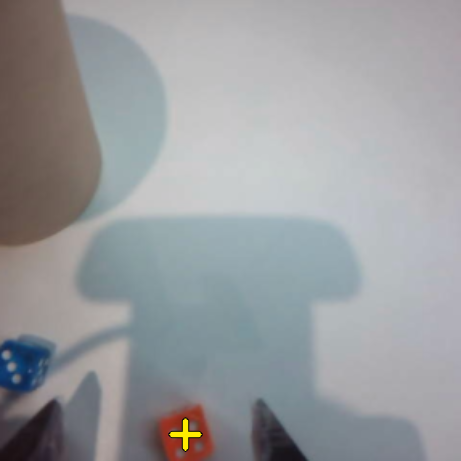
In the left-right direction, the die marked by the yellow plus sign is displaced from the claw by 0.6 centimeters to the right.
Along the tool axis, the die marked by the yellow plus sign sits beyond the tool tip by 0.8 centimeters.
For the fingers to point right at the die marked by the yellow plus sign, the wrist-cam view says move down.
